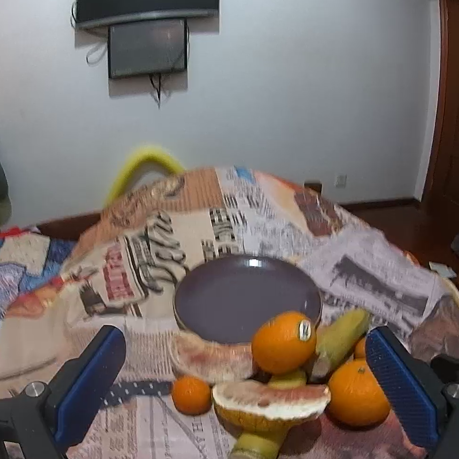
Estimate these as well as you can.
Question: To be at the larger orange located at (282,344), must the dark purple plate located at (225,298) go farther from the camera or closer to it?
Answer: closer

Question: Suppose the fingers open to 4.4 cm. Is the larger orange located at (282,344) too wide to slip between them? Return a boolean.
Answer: True

